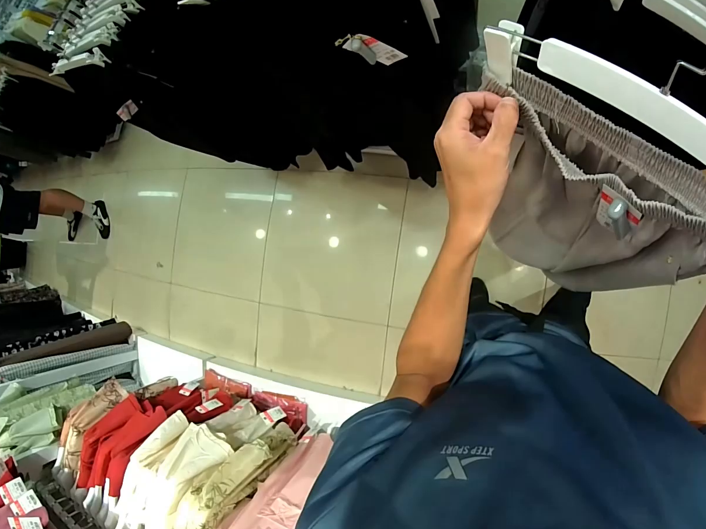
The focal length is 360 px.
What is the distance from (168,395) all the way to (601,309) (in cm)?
186.4

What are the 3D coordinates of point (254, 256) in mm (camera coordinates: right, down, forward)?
(-492, -45, 1731)

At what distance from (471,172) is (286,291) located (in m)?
1.443

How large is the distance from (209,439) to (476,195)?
0.861 metres

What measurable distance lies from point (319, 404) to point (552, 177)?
139.0 centimetres

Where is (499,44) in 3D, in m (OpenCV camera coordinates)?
(0.102, -0.178, 0.227)

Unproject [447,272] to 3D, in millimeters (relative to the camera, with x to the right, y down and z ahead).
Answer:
(92, 8, 340)

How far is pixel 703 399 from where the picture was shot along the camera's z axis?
0.208 m

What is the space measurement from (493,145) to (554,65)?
0.290 ft

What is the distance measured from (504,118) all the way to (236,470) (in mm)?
841

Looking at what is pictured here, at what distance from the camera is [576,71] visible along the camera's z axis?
201 millimetres

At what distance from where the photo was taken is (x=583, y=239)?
0.383 metres

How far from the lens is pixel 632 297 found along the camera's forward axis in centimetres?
131.7

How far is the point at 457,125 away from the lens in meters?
0.281

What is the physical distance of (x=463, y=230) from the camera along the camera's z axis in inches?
12.35

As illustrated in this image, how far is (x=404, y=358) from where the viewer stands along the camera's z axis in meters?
0.405

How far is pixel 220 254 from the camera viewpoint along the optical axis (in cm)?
181.3

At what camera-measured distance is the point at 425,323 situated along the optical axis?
0.372 meters
